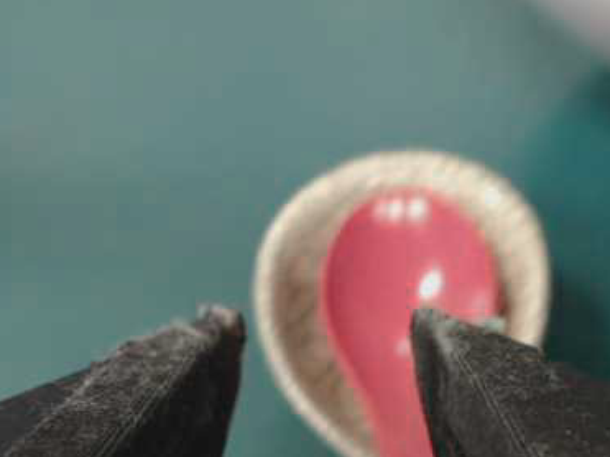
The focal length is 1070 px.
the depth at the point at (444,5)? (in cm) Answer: Around 35.1 cm.
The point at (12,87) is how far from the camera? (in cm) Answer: Around 35.7 cm.
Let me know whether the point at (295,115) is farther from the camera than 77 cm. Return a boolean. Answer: False
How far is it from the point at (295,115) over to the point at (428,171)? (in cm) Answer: Around 8.6 cm.
